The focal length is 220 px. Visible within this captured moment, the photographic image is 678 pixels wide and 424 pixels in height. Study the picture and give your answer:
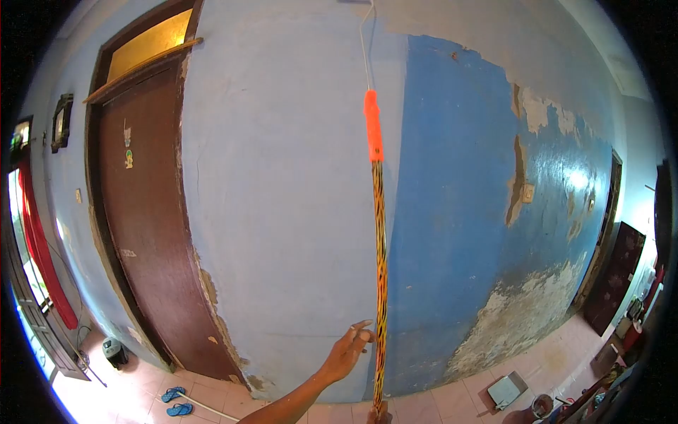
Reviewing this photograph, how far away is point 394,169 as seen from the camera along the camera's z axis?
0.624 meters

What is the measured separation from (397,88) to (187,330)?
1.564 meters

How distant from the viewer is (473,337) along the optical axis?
92.8cm

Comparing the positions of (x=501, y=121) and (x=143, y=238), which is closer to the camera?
(x=501, y=121)

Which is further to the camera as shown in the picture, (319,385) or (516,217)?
(516,217)

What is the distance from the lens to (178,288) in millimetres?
809

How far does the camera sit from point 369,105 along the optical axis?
41.9 centimetres

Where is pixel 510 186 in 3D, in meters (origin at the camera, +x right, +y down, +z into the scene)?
(0.677, -0.110, 0.653)

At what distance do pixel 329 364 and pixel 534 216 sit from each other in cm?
103.2

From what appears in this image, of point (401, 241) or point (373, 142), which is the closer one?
point (373, 142)

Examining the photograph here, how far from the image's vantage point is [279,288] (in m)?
0.729

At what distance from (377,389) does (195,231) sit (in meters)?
0.751

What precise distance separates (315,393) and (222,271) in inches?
22.25

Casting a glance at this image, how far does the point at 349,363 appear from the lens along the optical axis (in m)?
0.334

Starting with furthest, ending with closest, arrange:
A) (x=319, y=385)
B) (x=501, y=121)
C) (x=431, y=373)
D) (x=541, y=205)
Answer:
(x=431, y=373) → (x=541, y=205) → (x=501, y=121) → (x=319, y=385)

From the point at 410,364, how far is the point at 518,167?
3.649 feet

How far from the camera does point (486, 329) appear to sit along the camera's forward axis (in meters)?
0.917

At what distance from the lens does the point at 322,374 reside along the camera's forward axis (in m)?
0.330

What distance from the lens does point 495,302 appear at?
85.3 centimetres

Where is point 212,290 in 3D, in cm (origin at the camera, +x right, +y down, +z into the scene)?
(-50.5, 30.7, 72.9)

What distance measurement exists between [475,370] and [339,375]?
1.560m

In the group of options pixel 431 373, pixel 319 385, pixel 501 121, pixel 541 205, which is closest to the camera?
pixel 319 385

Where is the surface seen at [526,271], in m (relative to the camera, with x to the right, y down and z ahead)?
(1.005, 0.307, 0.805)
